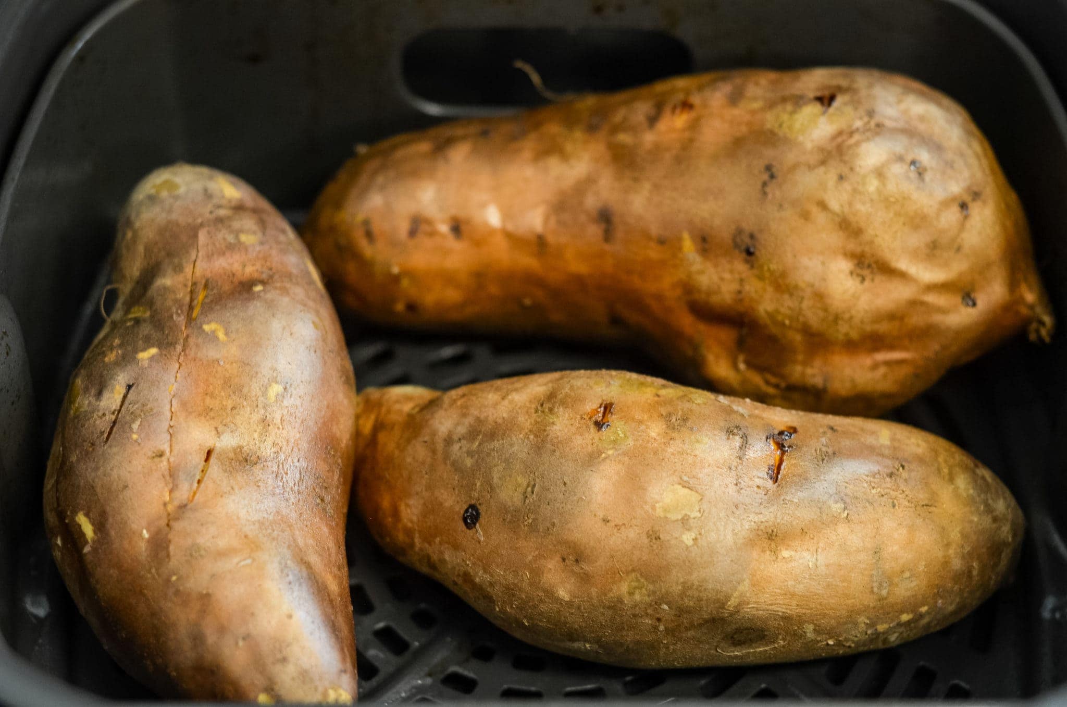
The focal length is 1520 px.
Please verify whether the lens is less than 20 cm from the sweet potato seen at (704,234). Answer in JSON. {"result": false}
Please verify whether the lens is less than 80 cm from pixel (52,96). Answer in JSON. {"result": true}
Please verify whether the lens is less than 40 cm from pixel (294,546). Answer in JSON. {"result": true}
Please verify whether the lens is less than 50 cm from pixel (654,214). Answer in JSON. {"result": true}
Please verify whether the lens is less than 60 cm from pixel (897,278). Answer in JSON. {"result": true}
